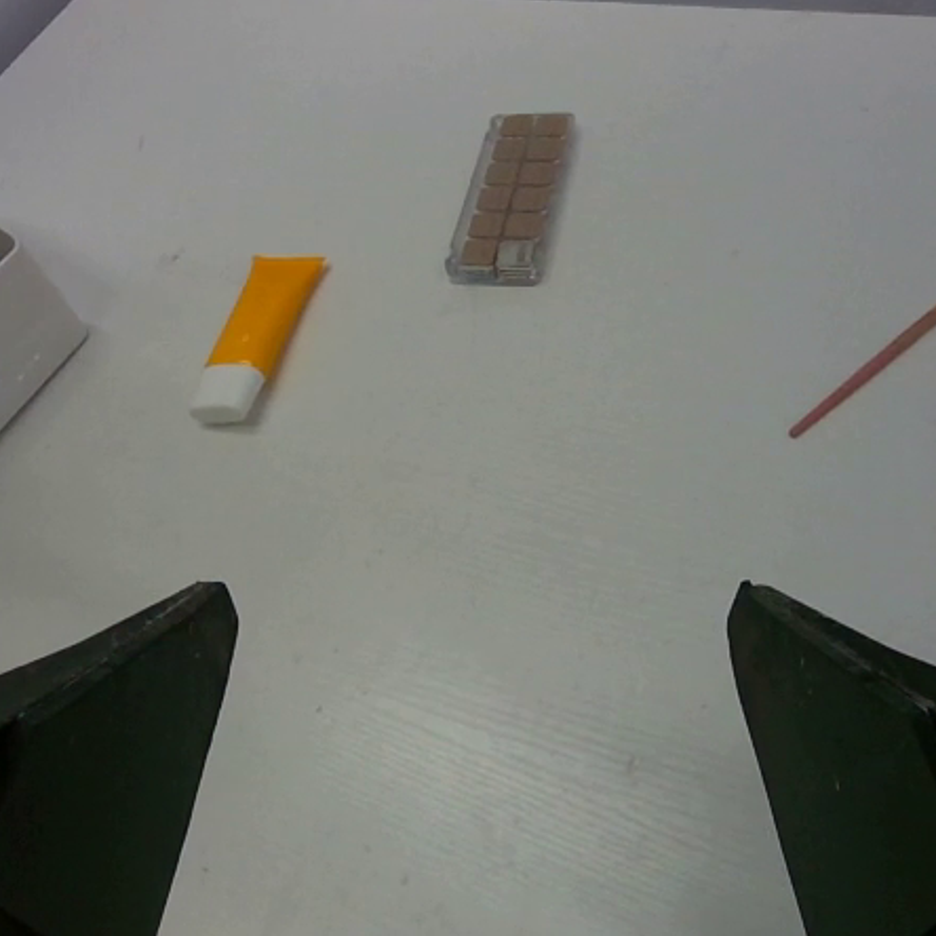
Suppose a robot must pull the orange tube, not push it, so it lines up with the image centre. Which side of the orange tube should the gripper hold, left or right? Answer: Right
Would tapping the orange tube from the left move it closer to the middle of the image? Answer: Yes
